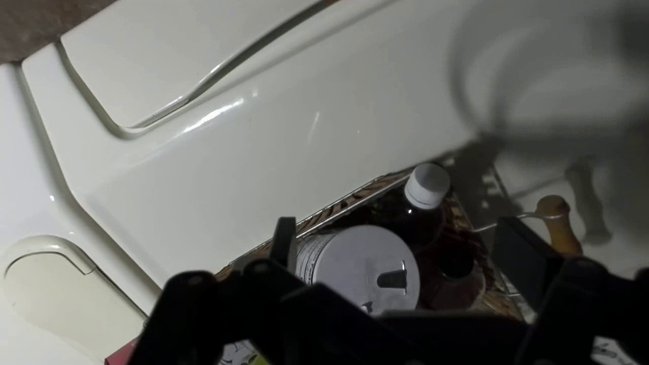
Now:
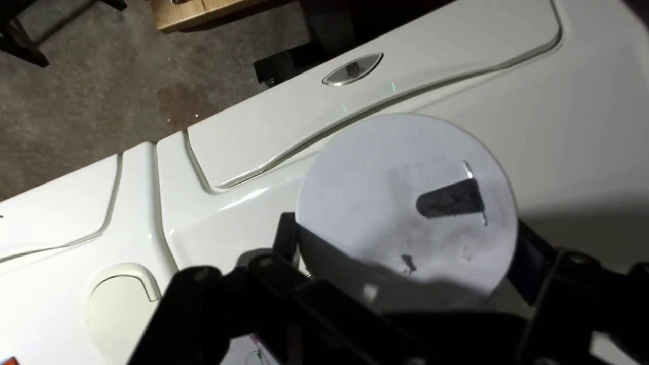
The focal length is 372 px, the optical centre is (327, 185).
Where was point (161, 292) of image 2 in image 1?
[94, 262]
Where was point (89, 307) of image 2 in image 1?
[9, 290]
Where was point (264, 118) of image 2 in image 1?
[171, 18]
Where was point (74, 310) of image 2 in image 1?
out of view
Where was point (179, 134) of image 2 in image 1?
[51, 48]
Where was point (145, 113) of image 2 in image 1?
out of view
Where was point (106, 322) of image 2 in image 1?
[36, 302]
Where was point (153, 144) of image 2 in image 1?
[16, 66]
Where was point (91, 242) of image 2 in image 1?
out of view
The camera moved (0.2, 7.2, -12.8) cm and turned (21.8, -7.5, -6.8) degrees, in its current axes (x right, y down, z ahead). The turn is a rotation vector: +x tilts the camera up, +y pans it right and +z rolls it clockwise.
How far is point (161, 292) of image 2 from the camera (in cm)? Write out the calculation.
Match in image 1: (94, 262)
Lens distortion: small
Without the rotation = (94, 262) rotated by (-21.8, 7.5, 6.8) degrees = (113, 387)
Disparity in y = 387 - 292 = 95 px
Pixels from centre = 387 - 185 = 202 px
Depth = (focal length * move down - pixels from centre * move ahead) / disparity = (372 * 7.2 - 202 * (-12.8)) / 95 = (2678.4 - (-2585.6)) / 95 = 5264 / 95 = 55.4 cm
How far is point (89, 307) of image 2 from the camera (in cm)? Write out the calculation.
Match in image 1: (9, 290)
Lens distortion: small
Without the rotation = (9, 290) rotated by (-21.8, 7.5, 6.8) degrees = (22, 405)
Disparity in y = 405 - 307 = 98 px
Pixels from centre = 405 - 185 = 220 px
Depth = (focal length * move down - pixels from centre * move ahead) / disparity = (372 * 7.2 - 220 * (-12.8)) / 98 = (2678.4 - (-2816)) / 98 = 5494.4 / 98 = 56.1 cm
